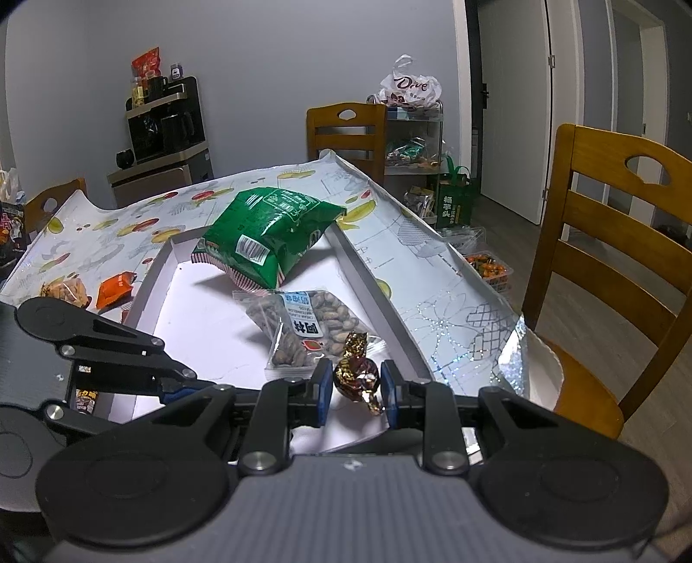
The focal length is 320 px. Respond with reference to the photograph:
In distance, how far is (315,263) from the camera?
0.323m

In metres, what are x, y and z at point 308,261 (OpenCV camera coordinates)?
(-0.046, -0.029, 0.328)

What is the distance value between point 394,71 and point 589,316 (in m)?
1.441

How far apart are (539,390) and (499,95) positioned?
9.054ft

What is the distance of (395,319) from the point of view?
0.636 ft

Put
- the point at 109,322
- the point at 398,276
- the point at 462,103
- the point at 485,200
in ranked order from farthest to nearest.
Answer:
the point at 485,200
the point at 462,103
the point at 398,276
the point at 109,322

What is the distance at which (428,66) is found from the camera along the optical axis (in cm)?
129.6

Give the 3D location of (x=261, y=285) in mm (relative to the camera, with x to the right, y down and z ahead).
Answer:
(-75, -3, 259)

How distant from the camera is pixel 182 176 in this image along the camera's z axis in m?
1.100

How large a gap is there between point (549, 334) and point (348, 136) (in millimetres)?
1249

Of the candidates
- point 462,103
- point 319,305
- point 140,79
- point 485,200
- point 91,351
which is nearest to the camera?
point 91,351

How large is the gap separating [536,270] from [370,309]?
0.582 meters

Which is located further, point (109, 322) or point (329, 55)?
point (329, 55)

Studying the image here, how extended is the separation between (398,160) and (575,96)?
1.408m

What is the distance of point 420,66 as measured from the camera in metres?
1.285

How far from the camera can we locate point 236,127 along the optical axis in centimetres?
135.3

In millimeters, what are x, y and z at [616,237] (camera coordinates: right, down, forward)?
(506, -99, 459)

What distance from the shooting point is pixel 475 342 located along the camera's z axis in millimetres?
191

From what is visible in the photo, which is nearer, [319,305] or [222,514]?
[222,514]

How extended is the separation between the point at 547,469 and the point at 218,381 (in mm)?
203

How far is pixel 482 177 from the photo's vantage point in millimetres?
2702

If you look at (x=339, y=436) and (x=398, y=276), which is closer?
(x=339, y=436)

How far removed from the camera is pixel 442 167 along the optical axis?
4.750 ft
